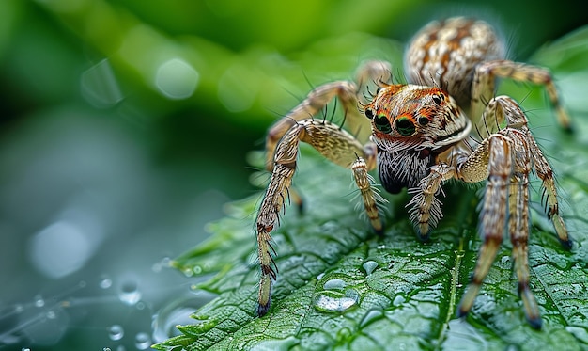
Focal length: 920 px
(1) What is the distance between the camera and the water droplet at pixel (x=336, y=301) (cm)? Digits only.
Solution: 3.1
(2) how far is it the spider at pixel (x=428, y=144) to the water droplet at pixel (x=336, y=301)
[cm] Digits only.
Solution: 0.7
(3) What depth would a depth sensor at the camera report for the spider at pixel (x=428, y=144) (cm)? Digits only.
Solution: 3.4
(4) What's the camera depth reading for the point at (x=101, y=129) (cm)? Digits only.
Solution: 4.7
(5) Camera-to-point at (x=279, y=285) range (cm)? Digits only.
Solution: 3.3
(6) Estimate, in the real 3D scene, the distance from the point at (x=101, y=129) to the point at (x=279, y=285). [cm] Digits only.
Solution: 1.8
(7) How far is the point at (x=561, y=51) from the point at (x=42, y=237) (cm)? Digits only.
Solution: 2.7
